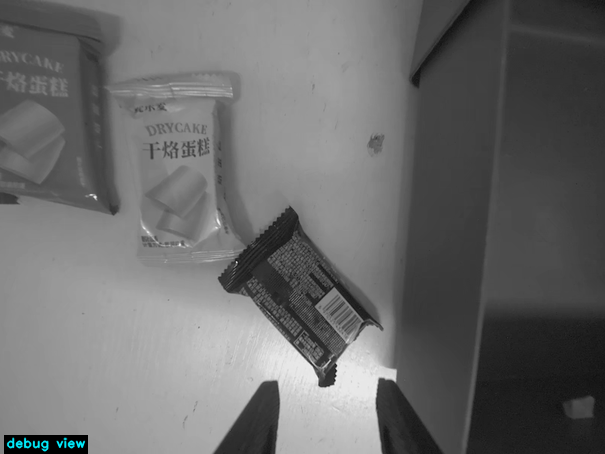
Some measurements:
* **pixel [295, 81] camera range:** 14.6 cm.
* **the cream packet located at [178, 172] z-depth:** 13.1 cm.
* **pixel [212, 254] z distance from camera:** 13.6 cm.
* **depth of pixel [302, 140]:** 14.8 cm.
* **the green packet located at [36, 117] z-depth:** 12.0 cm.
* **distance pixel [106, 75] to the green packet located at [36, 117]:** 3.7 cm.
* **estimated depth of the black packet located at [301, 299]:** 14.2 cm.
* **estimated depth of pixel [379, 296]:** 15.5 cm.
